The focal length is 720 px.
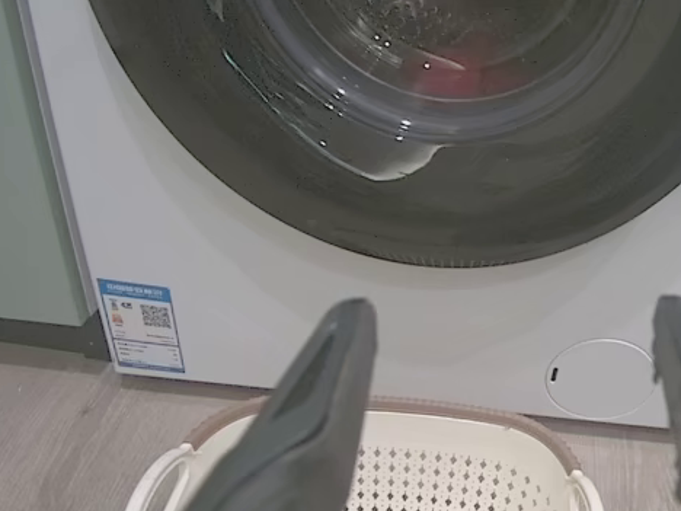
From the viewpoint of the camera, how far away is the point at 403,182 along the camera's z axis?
578 millimetres

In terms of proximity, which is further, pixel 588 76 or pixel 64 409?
pixel 64 409

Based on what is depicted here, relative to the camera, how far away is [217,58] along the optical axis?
57.4 cm

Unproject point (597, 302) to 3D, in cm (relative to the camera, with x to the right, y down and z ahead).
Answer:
(23.6, 4.5, 64.1)

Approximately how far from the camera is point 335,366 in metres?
0.094

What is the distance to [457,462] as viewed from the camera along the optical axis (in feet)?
2.004

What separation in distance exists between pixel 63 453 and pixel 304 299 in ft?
0.961

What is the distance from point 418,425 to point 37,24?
1.424 ft

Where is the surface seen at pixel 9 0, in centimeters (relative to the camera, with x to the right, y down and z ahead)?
(-24.7, -19.5, 61.7)

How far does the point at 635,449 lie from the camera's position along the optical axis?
2.414ft

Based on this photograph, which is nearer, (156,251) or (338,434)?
(338,434)

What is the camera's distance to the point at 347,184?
0.593m

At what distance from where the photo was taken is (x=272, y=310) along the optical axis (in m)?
0.737

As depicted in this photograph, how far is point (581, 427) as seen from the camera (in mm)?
769

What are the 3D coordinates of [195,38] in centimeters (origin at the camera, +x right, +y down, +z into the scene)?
(-10.3, -16.0, 56.6)

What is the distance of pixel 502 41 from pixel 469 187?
0.117m

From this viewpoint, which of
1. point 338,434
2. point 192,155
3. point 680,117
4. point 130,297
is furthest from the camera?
point 130,297

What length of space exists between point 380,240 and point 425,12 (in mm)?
188

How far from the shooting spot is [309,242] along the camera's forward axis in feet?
2.221

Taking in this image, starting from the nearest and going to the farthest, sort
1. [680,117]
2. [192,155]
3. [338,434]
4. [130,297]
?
1. [338,434]
2. [680,117]
3. [192,155]
4. [130,297]

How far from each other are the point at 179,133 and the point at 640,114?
1.162 feet

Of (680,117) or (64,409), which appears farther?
(64,409)

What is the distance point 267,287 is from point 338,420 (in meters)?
0.634
